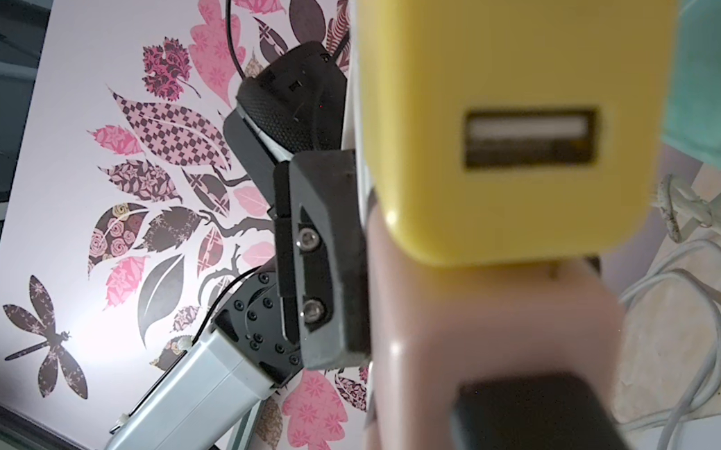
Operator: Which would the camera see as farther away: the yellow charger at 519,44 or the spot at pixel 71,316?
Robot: spot at pixel 71,316
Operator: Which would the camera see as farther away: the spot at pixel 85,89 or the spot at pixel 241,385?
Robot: spot at pixel 85,89
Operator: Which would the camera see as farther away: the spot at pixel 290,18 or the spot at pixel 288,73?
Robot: spot at pixel 290,18
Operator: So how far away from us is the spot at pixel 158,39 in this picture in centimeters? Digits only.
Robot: 73.6
